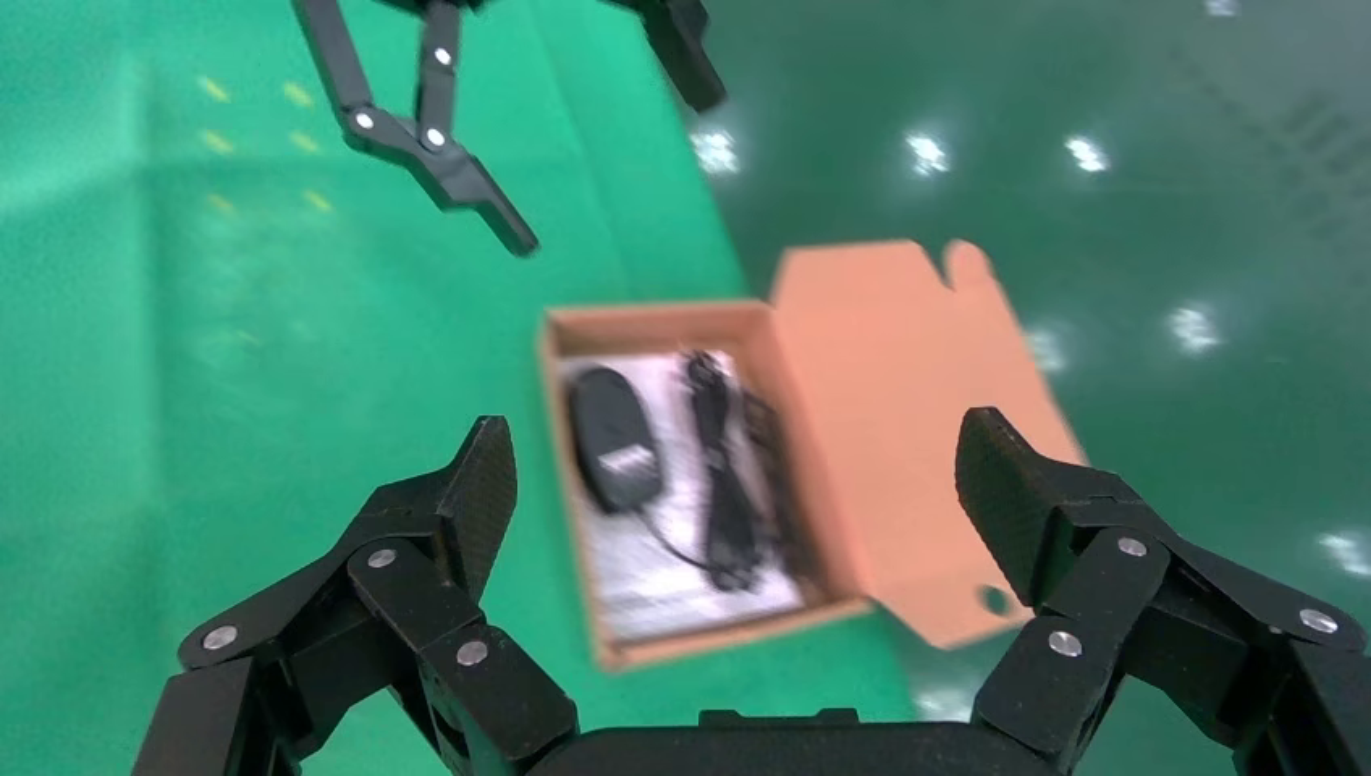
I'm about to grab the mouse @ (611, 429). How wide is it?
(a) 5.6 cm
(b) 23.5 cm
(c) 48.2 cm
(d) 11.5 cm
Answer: a
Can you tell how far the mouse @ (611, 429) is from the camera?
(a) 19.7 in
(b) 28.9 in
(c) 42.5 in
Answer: a
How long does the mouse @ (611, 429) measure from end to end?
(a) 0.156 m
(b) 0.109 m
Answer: b
